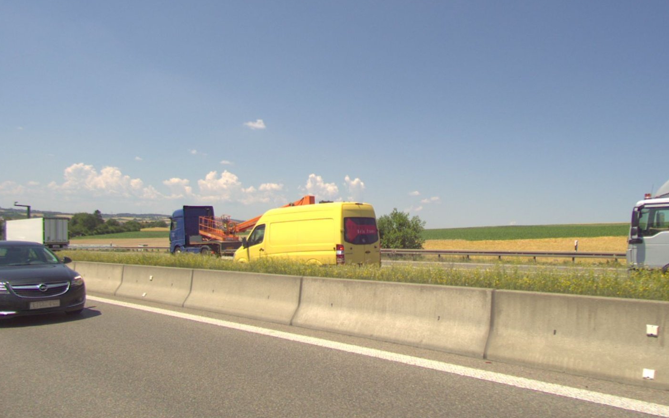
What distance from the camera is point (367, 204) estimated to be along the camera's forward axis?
13136 millimetres

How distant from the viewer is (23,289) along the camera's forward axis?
11398 millimetres

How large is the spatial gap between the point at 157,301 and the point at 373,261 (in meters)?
5.38

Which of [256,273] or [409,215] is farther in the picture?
[409,215]

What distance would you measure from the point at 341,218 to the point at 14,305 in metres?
8.31

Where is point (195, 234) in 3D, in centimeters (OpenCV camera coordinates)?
(-1005, 182, 3496)

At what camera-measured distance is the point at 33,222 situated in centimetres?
5576

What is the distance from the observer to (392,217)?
13.2m

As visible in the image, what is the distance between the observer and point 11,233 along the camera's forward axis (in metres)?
61.2

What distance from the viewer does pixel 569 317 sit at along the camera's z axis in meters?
5.00

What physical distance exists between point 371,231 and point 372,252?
545 mm

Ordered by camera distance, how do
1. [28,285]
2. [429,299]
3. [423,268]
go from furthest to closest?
[28,285] > [423,268] > [429,299]

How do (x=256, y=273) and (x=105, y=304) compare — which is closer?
(x=256, y=273)

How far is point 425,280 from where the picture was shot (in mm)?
7195

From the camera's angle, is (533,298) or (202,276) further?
(202,276)

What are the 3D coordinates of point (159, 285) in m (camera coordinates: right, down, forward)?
(-4.14, 1.77, 11.37)

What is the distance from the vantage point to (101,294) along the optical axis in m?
13.2

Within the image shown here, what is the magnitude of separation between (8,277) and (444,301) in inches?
405

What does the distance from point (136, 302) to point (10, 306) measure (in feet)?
9.15

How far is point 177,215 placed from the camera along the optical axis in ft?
116

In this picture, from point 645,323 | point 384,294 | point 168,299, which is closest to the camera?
point 645,323

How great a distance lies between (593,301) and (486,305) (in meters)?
1.22

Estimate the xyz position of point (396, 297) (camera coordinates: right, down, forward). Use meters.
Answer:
(0.89, 1.21, 6.61)
